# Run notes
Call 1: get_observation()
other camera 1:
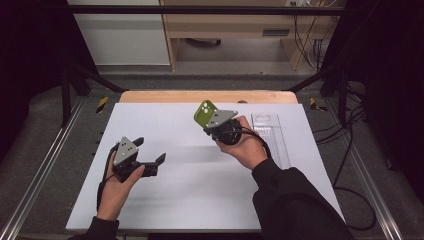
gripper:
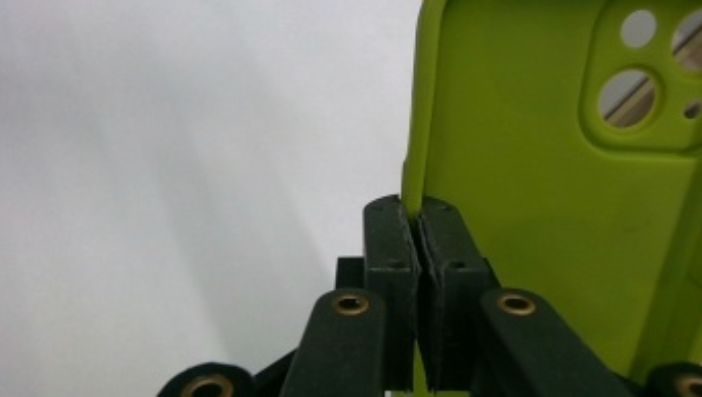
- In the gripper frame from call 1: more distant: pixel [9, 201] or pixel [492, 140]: pixel [9, 201]
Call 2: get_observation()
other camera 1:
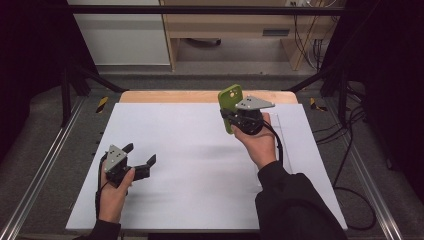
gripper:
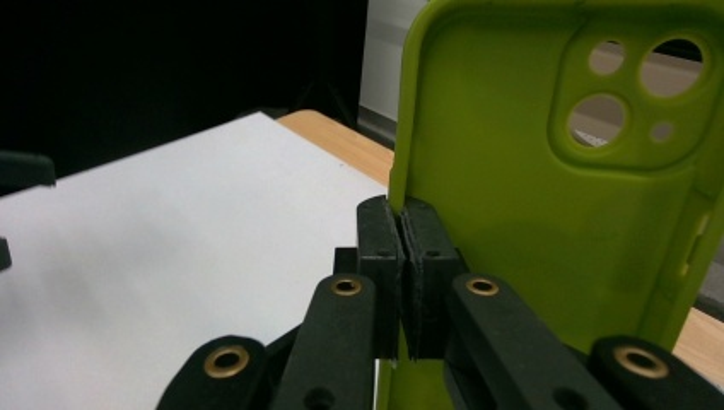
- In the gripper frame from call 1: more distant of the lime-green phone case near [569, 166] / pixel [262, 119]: pixel [262, 119]
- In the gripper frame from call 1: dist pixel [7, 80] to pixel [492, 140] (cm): 29.5
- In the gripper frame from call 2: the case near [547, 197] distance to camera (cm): 10.9
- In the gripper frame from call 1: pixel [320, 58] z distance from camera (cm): 35.9
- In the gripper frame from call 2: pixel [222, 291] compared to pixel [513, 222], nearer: pixel [513, 222]
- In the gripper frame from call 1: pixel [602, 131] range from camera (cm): 9.9
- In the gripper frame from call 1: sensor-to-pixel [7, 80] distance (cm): 27.1
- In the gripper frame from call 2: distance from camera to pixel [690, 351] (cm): 31.3
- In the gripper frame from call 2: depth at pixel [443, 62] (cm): 9.7
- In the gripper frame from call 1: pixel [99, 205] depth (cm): 24.4
